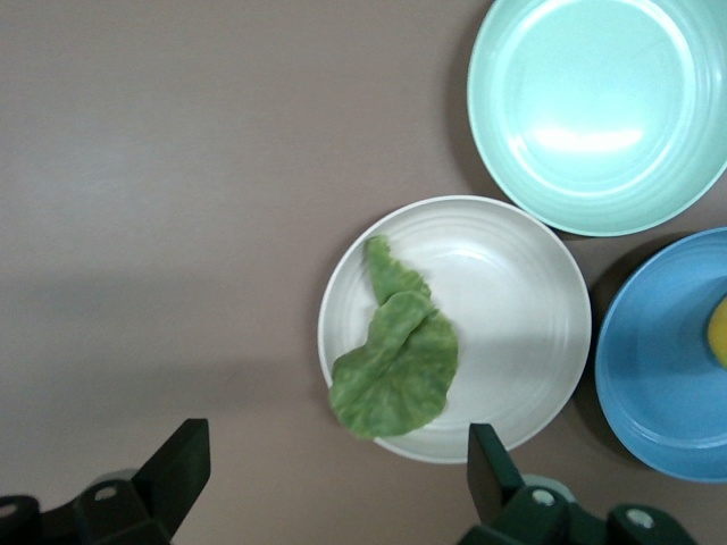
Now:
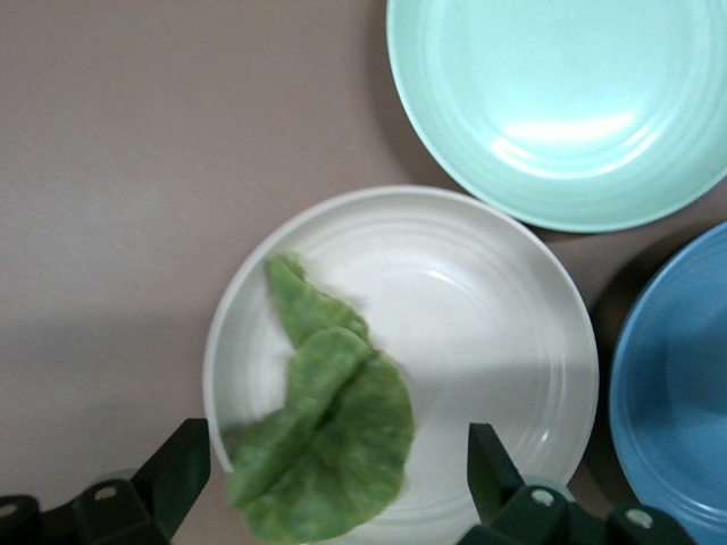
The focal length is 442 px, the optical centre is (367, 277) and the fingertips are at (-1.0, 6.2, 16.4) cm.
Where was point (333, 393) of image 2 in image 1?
[407, 336]
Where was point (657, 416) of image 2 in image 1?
[628, 369]
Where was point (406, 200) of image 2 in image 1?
[466, 204]
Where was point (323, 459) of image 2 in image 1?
[392, 382]
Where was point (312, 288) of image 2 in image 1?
[396, 262]
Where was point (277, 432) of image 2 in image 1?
[370, 359]
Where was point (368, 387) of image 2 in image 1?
[429, 334]
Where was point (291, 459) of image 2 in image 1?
[374, 379]
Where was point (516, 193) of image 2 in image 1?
[545, 204]
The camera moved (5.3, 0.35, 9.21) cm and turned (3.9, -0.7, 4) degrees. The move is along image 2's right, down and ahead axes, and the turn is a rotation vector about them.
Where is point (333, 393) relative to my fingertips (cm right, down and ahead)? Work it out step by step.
Same point in image 1: (407, 336)
Lens distortion: small
With the camera's turn undone = (407, 336) rotated by (-3.9, 0.7, -4) degrees = (418, 364)
Shift in x = 418 - 333 = 85 px
Pixels from centre = 418 - 367 = 51 px
Depth = (focal length · move right - pixels from centre · move ahead) / shift = (442 · 5.3 - 51 · 9.21) / 85 = (2342.6 - 469.71) / 85 = 1872.89 / 85 = 22.0 cm
Right of the camera = (x - centre x) · depth / focal length = (333 - 367) · 22.0 / 442 = -1.7 cm
Down from the camera = (y - centre y) · depth / focal length = (393 - 277) · 22.0 / 442 = 5.8 cm
Offset = (right, down, depth) - fingertips = (-1.7, 5.8, 22.0) - (-1.0, 6.2, 16.4) = (-0.7, -0.4, 5.6) cm
Would the fingertips close on that exact spot? no
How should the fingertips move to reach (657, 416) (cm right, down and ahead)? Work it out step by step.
Same point in image 1: (628, 369)
Lens distortion: small
With the camera's turn undone = (628, 369) rotated by (-3.9, 0.7, -4) degrees = (646, 382)
Shift in y = 382 - 416 = -34 px
Pixels from centre = 382 - 277 = 105 px
Depth = (focal length · move down - pixels from centre · move ahead) / shift = (442 · 0.35 - 105 · 9.21) / (-34) = (154.7 - 967.05) / (-34) = -812.35 / (-34) = 23.9 cm
Right of the camera ≈ 15.9 cm
Down from the camera ≈ 7.6 cm
Offset = (right, down, depth) - fingertips = (15.9, 7.6, 23.9) - (-1.0, 6.2, 16.4) = (16.9, 1.4, 7.5) cm
Would the fingertips close on that exact spot? no
